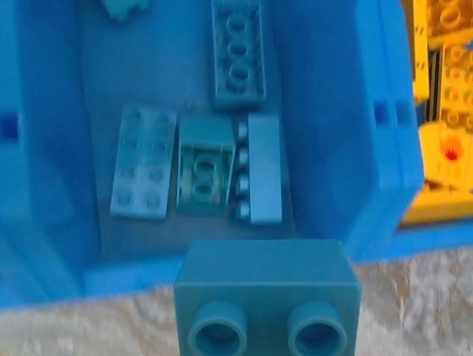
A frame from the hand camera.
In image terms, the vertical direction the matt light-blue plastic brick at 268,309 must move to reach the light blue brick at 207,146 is up.
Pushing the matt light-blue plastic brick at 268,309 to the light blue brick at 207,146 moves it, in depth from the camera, farther
